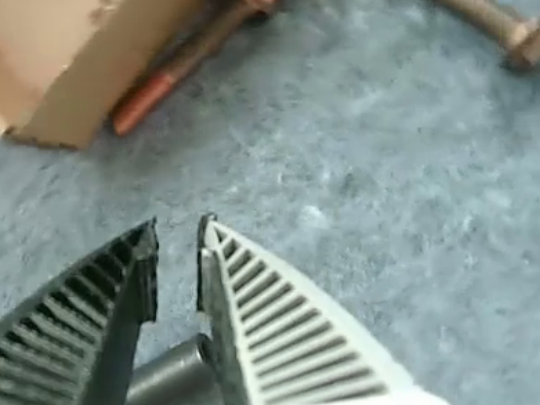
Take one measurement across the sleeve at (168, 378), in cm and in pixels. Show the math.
True span ≈ 1.6 cm
Opposite edges: (156, 358), (182, 403)
Span in the image = sqrt((182 - 156)^2 + (403 - 358)^2) = 52 px
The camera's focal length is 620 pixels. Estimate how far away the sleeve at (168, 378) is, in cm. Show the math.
Depth = focal length * true span / span in the image = 620 * 1.6 / 52 = 19.1 cm
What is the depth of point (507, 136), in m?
0.190
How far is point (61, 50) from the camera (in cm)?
23.7
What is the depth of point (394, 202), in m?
0.198
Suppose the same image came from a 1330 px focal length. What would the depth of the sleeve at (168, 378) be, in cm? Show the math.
Depth = focal length * true span / span in the image = 1330 * 1.6 / 52 = 40.9 cm
